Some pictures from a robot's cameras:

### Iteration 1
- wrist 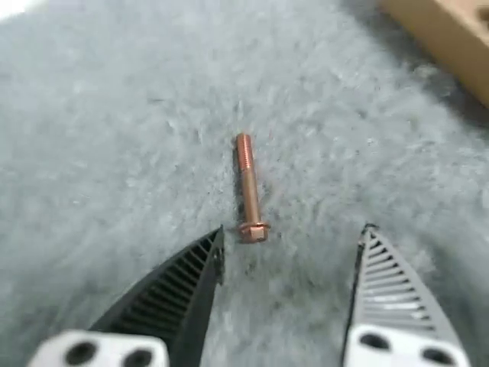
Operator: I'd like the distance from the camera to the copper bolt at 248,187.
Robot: 22.0 cm

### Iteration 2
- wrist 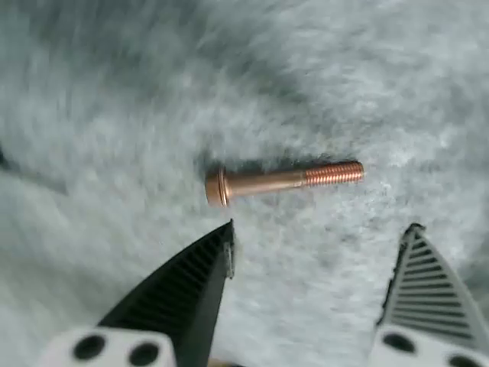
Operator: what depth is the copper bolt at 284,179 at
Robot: 16.4 cm
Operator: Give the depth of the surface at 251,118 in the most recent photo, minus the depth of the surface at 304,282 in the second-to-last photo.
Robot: -4.6 cm
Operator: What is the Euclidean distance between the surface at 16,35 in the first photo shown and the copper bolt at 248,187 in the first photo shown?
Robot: 27.2 cm
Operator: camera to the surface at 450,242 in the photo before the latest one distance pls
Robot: 20.0 cm
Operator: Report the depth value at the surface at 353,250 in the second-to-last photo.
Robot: 20.5 cm
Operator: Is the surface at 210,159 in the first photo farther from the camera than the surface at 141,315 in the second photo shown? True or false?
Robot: True
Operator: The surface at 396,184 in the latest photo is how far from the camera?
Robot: 16.6 cm
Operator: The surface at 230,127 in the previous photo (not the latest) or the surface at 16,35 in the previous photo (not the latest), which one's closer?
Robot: The surface at 230,127 in the previous photo (not the latest)
